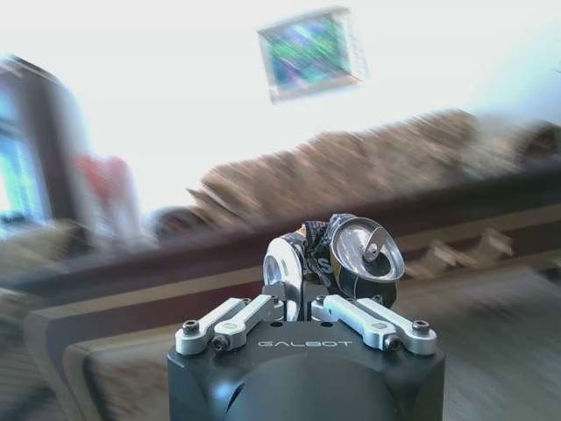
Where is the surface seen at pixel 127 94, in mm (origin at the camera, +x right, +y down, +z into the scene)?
(-975, -782, 2230)

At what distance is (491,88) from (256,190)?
60.25 inches

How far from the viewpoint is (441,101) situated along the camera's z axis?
2.046 m

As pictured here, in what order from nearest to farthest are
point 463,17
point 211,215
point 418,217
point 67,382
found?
point 418,217, point 67,382, point 211,215, point 463,17

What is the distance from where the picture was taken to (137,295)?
1.945 feet

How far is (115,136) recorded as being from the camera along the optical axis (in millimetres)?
2280

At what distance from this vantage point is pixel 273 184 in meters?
1.813

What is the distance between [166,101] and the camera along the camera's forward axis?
2.214 m

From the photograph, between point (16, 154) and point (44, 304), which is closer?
point (44, 304)

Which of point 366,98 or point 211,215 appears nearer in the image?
point 211,215

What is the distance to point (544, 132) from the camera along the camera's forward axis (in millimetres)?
1422

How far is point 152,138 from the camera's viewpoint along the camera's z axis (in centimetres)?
224.7

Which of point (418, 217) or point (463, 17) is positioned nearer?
point (418, 217)

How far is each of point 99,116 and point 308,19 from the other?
149.5 centimetres

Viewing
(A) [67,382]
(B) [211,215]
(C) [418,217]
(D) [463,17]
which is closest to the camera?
(C) [418,217]

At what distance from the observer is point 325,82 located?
2.089 m

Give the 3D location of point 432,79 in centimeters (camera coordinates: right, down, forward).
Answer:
(93.2, -80.2, 203.0)

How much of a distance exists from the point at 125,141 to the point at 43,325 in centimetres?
189.2

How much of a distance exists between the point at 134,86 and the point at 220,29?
2.181 ft

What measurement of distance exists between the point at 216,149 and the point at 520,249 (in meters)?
1.894

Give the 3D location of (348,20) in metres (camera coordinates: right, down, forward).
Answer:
(0.435, -1.168, 2.056)

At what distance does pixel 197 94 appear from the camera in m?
2.190

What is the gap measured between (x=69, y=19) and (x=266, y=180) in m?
1.695
